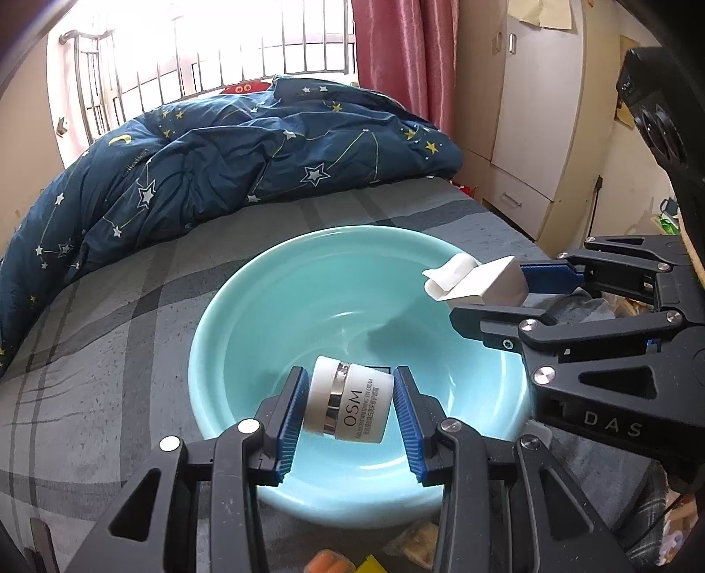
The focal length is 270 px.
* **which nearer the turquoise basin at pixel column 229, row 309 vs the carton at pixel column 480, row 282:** carton
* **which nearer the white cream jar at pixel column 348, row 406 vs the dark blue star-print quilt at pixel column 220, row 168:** white cream jar
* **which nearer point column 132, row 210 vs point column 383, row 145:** point column 132, row 210
